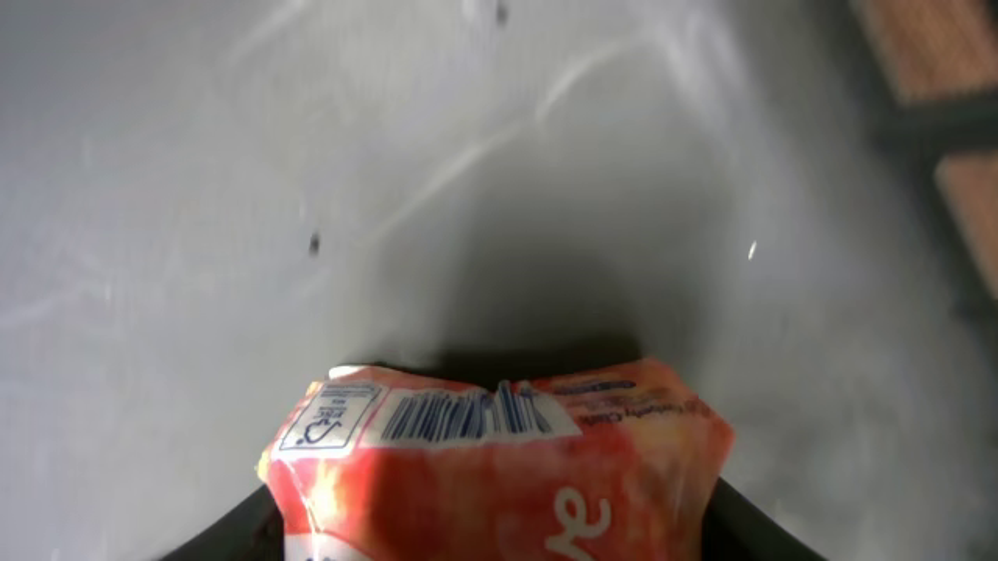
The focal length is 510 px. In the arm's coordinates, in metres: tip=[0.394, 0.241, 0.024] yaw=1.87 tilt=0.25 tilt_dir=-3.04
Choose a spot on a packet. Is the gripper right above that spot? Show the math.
Packet: at (421, 468)
Going straight down, the gripper lands at: (493, 446)
Offset right in the picture ≈ -0.010 m
Offset up in the picture ≈ 0.018 m, ignoring height (the point only appears below the landing spot because of the viewpoint)
Picture right, in the arm's axes = (cos(yaw), sin(yaw)) = (cos(1.87), sin(1.87)) = (-0.295, 0.956)
Picture up, in the arm's axes = (-sin(yaw), cos(yaw)) = (-0.956, -0.295)
Move = offset right · picture right + offset up · picture up = -0.010 · (-0.295, 0.956) + 0.018 · (-0.956, -0.295) = (-0.014, -0.015) m
Goal = tip + move = (0.394, 0.241) + (-0.014, -0.015) = (0.380, 0.226) m
Distance to move = √((-0.014)² + (-0.015)²) = 0.021 m
Lined up (within 0.02 m)? 0.021 ≥ 0.02, so no
